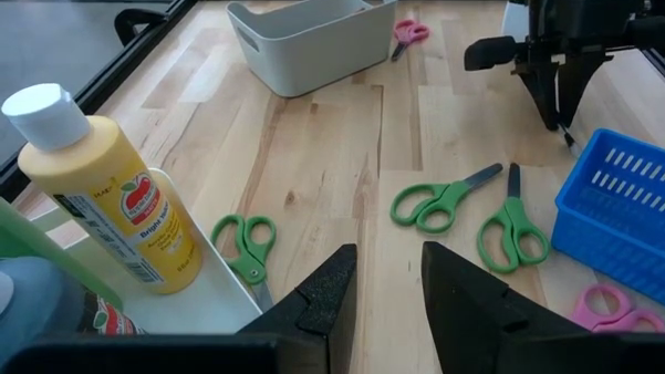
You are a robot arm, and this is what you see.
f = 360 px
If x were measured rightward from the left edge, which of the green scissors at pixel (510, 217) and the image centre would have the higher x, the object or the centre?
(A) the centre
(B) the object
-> B
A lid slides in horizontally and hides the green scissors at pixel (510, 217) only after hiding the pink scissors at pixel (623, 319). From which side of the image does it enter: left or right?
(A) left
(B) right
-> B
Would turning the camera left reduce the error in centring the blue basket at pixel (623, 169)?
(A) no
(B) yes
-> A
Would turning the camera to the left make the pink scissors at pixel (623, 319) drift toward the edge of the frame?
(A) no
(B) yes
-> B
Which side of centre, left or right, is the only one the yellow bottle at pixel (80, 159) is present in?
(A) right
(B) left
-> B
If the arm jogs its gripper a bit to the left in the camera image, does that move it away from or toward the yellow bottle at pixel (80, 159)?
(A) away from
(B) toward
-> B
